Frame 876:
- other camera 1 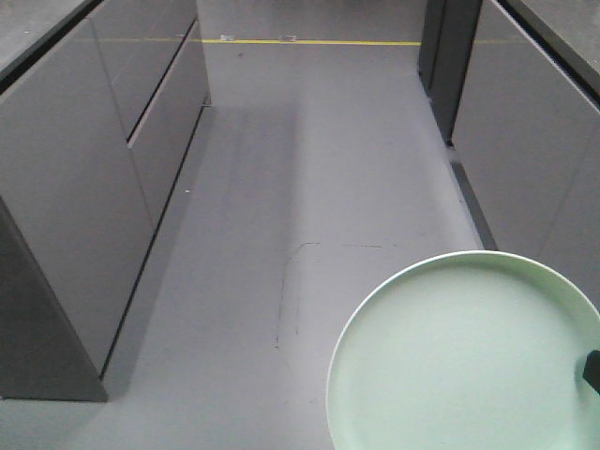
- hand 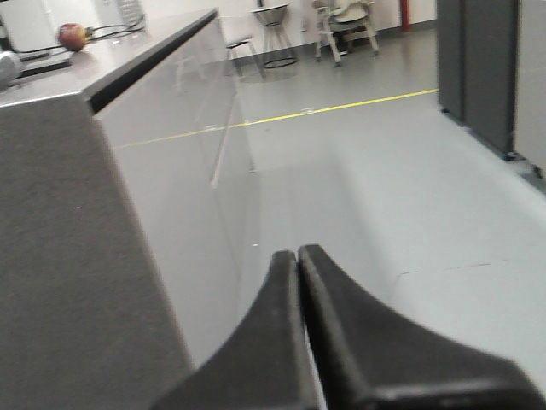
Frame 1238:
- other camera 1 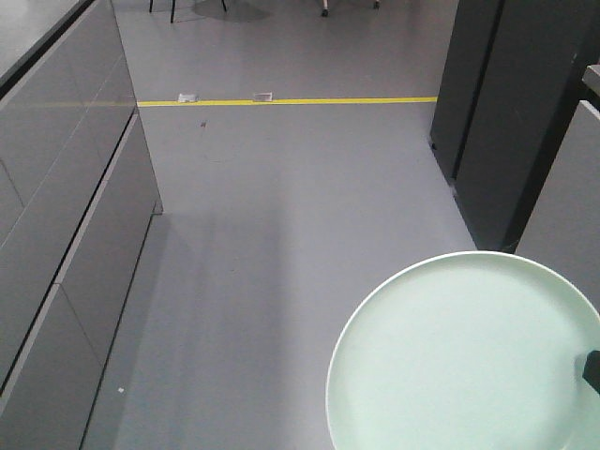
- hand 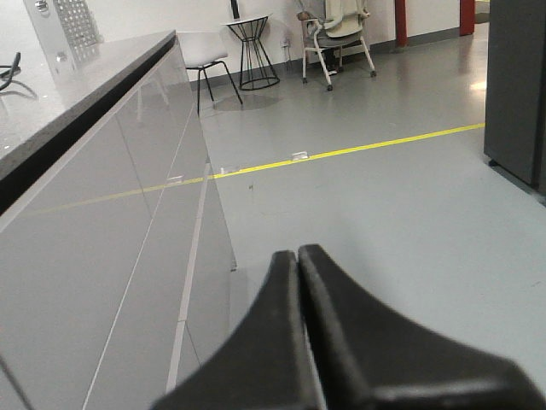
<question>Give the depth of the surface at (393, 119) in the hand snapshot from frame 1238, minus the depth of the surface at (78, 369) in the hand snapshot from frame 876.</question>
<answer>7.0 ft</answer>
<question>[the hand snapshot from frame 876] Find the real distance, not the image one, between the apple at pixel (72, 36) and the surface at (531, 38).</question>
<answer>5.3 ft</answer>
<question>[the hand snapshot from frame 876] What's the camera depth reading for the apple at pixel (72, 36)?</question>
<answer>3.6 ft</answer>
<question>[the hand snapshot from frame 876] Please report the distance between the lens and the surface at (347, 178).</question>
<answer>7.1 ft</answer>
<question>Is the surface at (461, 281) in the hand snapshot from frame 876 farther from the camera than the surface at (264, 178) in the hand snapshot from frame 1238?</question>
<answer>no</answer>
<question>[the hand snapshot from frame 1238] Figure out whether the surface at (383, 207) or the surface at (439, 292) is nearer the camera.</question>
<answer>the surface at (439, 292)</answer>
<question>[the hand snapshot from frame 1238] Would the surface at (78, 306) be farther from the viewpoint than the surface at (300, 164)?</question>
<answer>no</answer>
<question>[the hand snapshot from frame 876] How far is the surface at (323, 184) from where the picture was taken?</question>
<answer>7.1 ft</answer>
